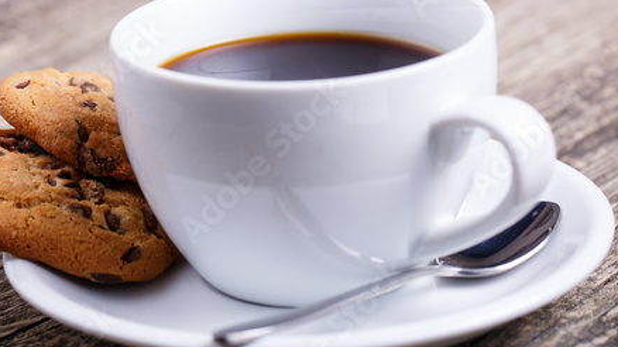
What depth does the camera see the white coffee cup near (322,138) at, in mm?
approx. 277 mm
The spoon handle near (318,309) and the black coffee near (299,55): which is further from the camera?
the black coffee
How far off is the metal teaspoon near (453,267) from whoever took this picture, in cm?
approx. 31 cm
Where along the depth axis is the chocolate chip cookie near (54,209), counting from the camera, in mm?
approx. 307 mm
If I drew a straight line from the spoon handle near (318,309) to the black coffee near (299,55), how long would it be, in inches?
approx. 3 in
